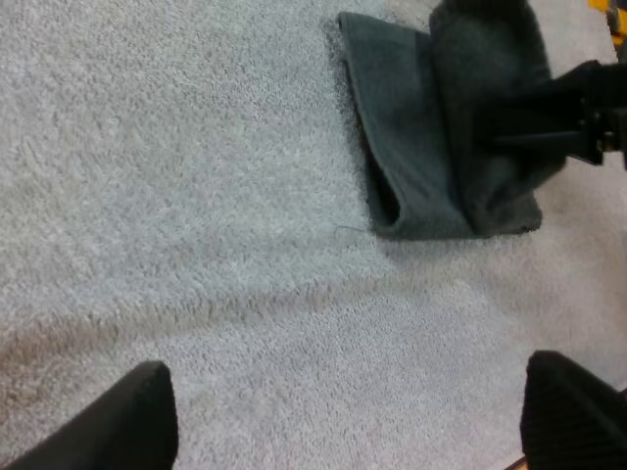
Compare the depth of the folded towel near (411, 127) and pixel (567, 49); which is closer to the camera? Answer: The folded towel near (411, 127).
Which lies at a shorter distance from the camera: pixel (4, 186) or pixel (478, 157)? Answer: Pixel (4, 186).
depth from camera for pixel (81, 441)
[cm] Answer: 7.1cm.
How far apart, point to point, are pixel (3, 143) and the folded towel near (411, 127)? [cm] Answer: 24.0cm.
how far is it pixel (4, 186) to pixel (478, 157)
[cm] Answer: 26.7cm.
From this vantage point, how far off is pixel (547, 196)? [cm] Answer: 48.4cm.
